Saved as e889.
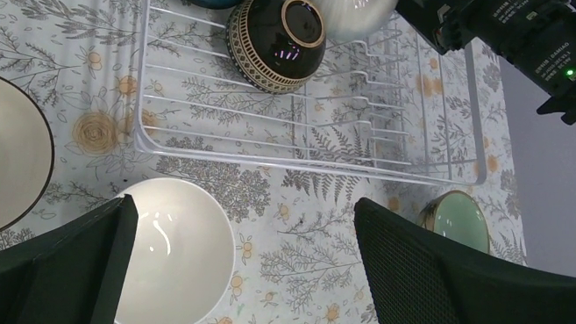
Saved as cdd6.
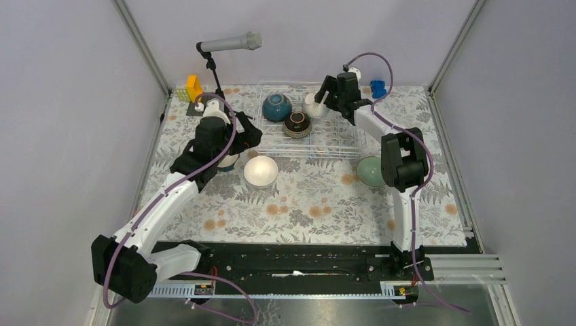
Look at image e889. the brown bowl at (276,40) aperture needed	9.9 cm
